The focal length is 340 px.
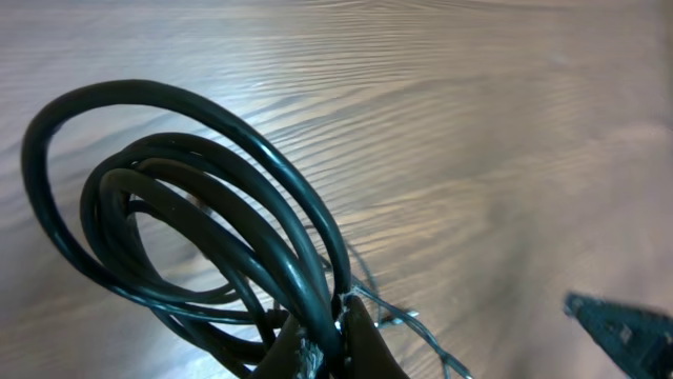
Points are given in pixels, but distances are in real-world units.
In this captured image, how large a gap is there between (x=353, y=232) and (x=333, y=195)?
0.04m

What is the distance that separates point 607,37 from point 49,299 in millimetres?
799

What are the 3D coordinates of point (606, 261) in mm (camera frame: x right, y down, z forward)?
(446, 119, 561)

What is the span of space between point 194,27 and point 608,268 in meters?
0.69

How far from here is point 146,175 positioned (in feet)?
0.30

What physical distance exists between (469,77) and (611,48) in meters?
0.35

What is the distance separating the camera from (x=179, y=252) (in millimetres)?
273

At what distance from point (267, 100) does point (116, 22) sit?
12.5 cm

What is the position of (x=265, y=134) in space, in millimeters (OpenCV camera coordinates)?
(-64, -50, 305)

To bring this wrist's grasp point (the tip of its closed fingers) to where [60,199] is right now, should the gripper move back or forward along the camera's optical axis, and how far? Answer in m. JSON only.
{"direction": "forward", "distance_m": 0.144}

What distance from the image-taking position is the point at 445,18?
401mm

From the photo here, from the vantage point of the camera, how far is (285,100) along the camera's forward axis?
1.029 feet

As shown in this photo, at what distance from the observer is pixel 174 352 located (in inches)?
10.69

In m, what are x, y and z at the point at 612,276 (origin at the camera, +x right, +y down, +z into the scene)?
(0.463, 0.145, 0.570)

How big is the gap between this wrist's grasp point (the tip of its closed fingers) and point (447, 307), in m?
0.35

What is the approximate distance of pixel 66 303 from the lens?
241mm

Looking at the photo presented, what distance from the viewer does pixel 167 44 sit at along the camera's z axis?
0.885 ft

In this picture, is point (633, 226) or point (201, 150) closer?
point (201, 150)

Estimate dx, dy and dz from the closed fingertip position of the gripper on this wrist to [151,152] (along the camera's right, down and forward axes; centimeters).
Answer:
(-5.2, -4.4, 0.1)

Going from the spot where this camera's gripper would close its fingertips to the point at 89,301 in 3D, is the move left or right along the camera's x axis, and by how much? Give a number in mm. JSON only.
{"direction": "left", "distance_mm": 180}

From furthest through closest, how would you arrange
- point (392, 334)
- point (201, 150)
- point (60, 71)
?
1. point (392, 334)
2. point (60, 71)
3. point (201, 150)

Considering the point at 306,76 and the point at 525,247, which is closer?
the point at 306,76

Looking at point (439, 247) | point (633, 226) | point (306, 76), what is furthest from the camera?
point (633, 226)

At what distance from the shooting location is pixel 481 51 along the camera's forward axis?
0.43 metres

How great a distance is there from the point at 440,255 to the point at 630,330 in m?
0.18

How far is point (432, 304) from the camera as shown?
393 mm

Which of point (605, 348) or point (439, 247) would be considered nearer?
point (605, 348)
